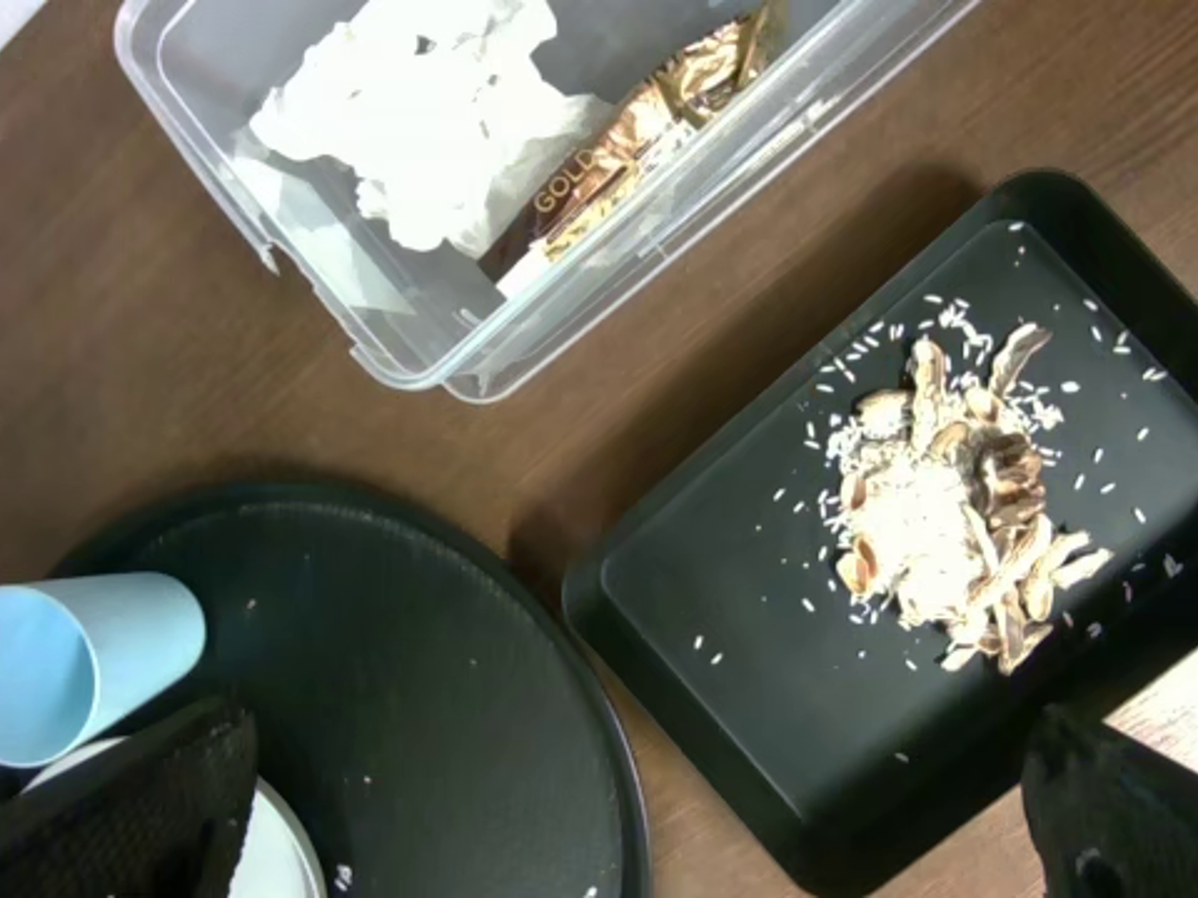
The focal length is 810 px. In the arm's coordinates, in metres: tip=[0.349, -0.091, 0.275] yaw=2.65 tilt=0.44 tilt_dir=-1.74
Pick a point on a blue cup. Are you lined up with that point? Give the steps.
Blue cup: pixel (61, 649)
Spot straight below the gripper: (725, 513)
Offset right in the picture: about -0.301 m
Offset up in the picture: about -0.066 m
Picture right, in the arm's axes = (cos(yaw), sin(yaw)) = (cos(2.65), sin(2.65)) = (-0.882, 0.472)
Picture up, in the arm's axes = (-sin(yaw), cos(yaw)) = (-0.472, -0.882)
Move = offset right * picture right + offset up * picture up = -0.301 * (-0.882, 0.472) + (-0.066) * (-0.472, -0.882) = (0.297, -0.084) m
New position = tip + move = (0.349, -0.091) + (0.297, -0.084) = (0.646, -0.175) m
Length of the move = sqrt(0.297^2 + (-0.084)^2) = 0.309 m
Lined up (within 0.02 m)? 0.309 >= 0.02, so no
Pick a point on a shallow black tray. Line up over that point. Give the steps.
Shallow black tray: pixel (827, 699)
Spot straight below the gripper: (725, 513)
Offset right in the picture: about 0.048 m
Offset up in the picture: about -0.085 m
Picture right, in the arm's axes = (cos(yaw), sin(yaw)) = (cos(2.65), sin(2.65)) = (-0.882, 0.472)
Picture up, in the arm's axes = (-sin(yaw), cos(yaw)) = (-0.472, -0.882)
Move = offset right * picture right + offset up * picture up = 0.048 * (-0.882, 0.472) + (-0.085) * (-0.472, -0.882) = (-0.002, 0.098) m
New position = tip + move = (0.349, -0.091) + (-0.002, 0.098) = (0.347, 0.007) m
Length of the move = sqrt((-0.002)^2 + 0.098^2) = 0.098 m
Lined up before the move (within 0.02 m)? 0.098 >= 0.02, so no
